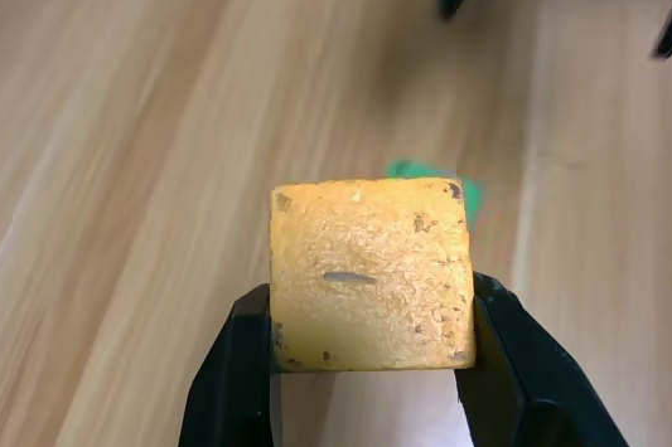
What's the distance to the yellow block @ (373, 275) from the camera position (inches)? Digits only. 4
Does the yellow block @ (373, 275) measure less than 0.8 inches from side to side? Yes or no? no
